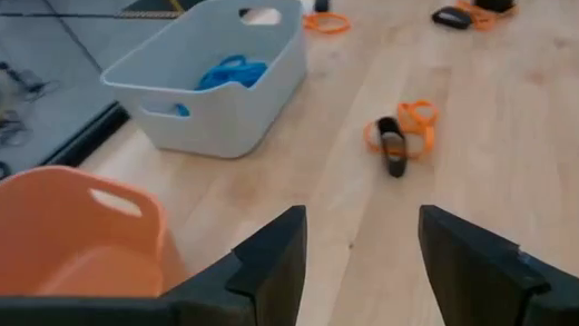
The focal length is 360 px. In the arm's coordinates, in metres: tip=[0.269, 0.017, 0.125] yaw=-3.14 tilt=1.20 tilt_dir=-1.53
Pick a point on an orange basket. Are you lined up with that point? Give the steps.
Orange basket: at (61, 245)
Where the gripper would land if lowered vertically: below the picture
Offset right in the picture ≈ -0.224 m
Offset up in the picture ≈ 0.090 m
Picture right, in the arm's axes = (cos(yaw), sin(yaw)) = (cos(-3.14), sin(-3.14)) = (-1.000, -0.002)
Picture up, in the arm's axes = (-sin(yaw), cos(yaw)) = (0.002, -1.000)
Move = offset right · picture right + offset up · picture up = -0.224 · (-1.000, -0.002) + 0.090 · (0.002, -1.000) = (0.224, -0.090) m
New position = tip + move = (0.269, 0.017) + (0.224, -0.090) = (0.493, -0.073) m
Length of the move = √(0.224² + (-0.090)²) = 0.241 m
Lined up (within 0.02 m)? 0.241 ≥ 0.02, so no
